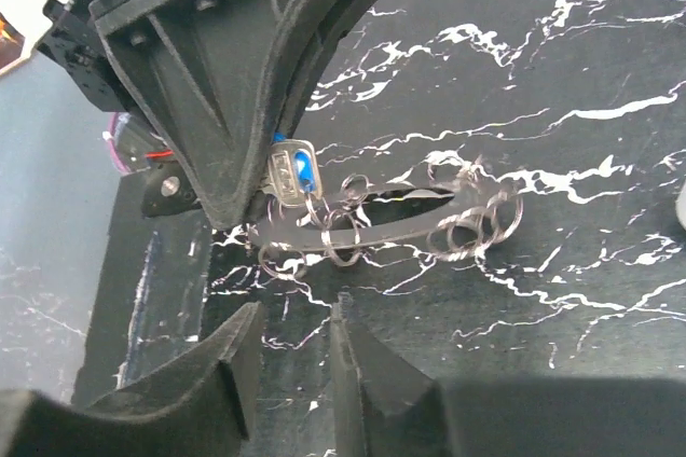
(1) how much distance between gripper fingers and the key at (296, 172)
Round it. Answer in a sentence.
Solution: The distance from the fingertips to the key at (296, 172) is 2 inches.
